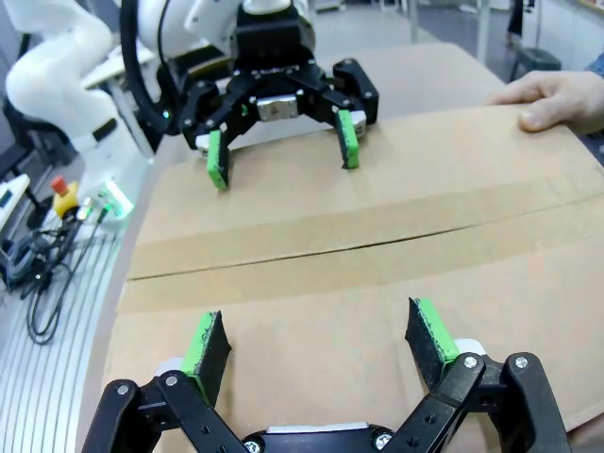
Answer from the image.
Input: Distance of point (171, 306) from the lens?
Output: ~17.6cm
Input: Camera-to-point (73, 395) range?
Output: ~35.5cm
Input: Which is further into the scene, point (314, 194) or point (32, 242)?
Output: point (32, 242)
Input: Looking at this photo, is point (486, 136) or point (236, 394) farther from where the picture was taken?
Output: point (486, 136)
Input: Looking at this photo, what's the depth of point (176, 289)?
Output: ~18.4cm
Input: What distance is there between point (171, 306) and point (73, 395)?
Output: ~35.7cm
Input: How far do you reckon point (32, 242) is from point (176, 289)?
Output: ~56.2cm
